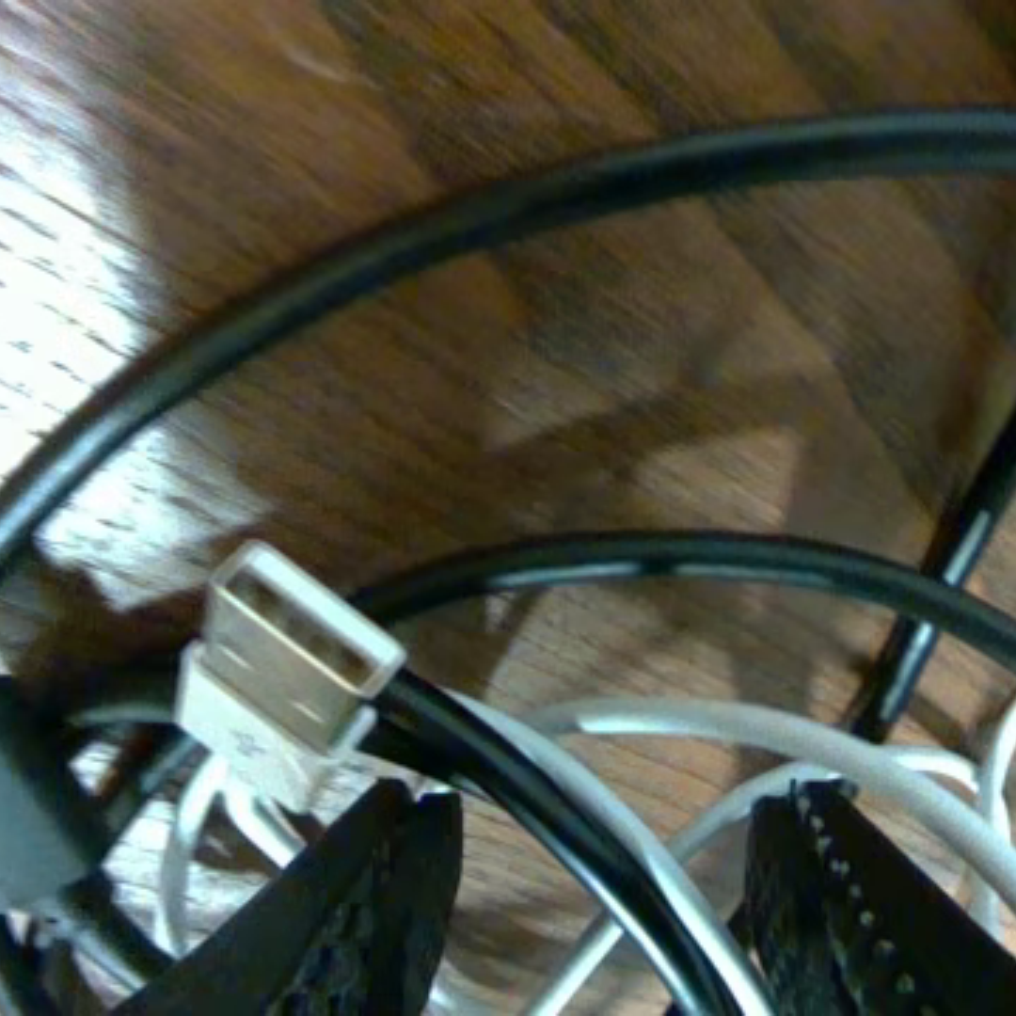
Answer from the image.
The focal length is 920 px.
Q: From where this photo was taken, how far away is the white USB plug at pixel (x=294, y=661) (inches)? Answer in a sentence.
A: From where the picture was taken, the white USB plug at pixel (x=294, y=661) is about 3 in away.
